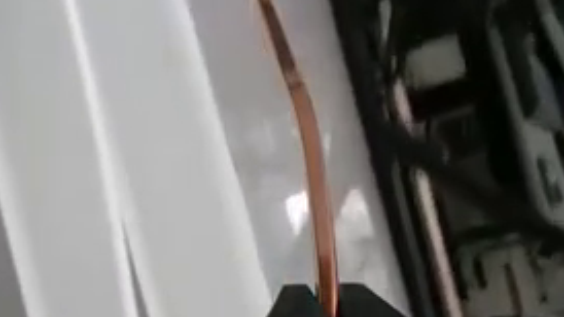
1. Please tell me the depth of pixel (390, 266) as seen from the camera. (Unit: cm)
54.9
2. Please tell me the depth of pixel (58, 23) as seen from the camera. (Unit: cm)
22.0
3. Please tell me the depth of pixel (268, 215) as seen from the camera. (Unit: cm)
39.3
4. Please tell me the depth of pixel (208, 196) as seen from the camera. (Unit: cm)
26.4
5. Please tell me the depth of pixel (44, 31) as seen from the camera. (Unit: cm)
22.2
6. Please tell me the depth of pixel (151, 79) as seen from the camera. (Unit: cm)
27.1
